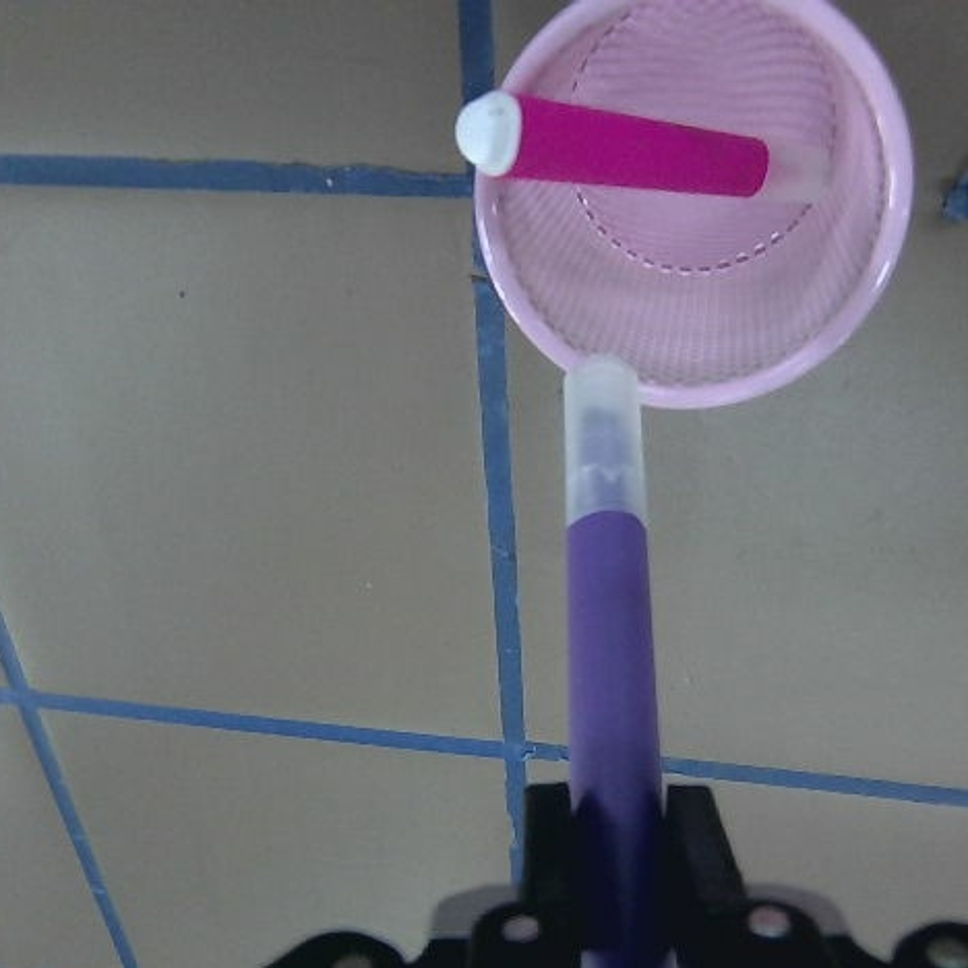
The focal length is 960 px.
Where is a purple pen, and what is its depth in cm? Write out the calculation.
Position in the image: (605, 623)
Edges: (566, 676), (653, 674)
Apparent span = sqrt((653 - 566)^2 + (676 - 674)^2) = 87 px
Actual span ≈ 1.5 cm
Distance from the camera = focal length * actual span / apparent span = 960 * 1.5 / 87 = 16.6 cm
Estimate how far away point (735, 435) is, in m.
0.32
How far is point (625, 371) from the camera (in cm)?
20.2
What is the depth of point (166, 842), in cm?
48.6
